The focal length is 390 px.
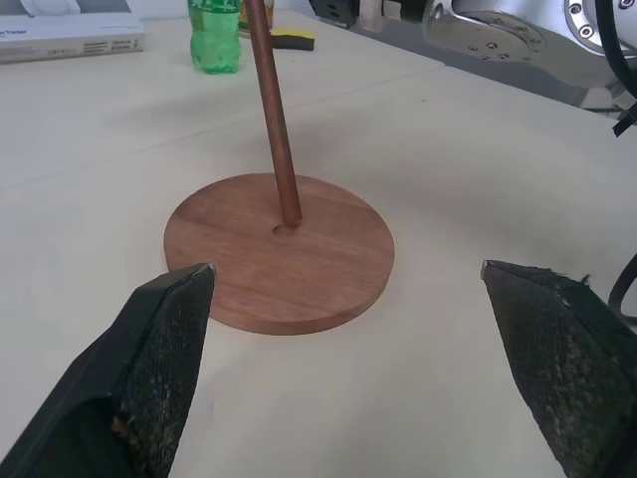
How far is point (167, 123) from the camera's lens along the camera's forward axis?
0.362 metres

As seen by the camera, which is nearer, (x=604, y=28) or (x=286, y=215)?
(x=604, y=28)

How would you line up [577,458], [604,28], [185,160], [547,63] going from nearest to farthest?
[577,458] → [604,28] → [547,63] → [185,160]

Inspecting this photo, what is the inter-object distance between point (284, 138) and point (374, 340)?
0.413 feet

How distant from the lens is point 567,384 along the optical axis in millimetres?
68

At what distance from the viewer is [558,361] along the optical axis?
70 mm

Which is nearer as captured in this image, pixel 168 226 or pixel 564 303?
pixel 564 303

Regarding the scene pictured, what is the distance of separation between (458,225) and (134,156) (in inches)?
10.22

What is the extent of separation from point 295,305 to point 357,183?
15.4cm

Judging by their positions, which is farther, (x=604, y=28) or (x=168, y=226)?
(x=168, y=226)

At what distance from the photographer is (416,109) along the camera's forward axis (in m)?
0.488

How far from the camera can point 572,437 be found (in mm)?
67

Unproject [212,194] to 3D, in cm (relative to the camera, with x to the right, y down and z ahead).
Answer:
(-7.2, -3.1, 26.7)

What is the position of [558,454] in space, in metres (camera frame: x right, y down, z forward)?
(0.044, 0.039, 0.071)

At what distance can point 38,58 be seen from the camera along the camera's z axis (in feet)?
1.438

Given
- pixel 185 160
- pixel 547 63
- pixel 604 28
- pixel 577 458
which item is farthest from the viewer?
pixel 185 160

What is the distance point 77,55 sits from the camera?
464mm

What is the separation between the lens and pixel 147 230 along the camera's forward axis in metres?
0.245

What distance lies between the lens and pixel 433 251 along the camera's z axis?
0.897ft

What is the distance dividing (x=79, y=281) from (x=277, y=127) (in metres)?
0.137

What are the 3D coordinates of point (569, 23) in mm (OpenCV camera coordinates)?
(130, -112, 199)

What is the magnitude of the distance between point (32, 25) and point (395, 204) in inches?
17.44

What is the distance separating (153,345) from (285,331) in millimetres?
139
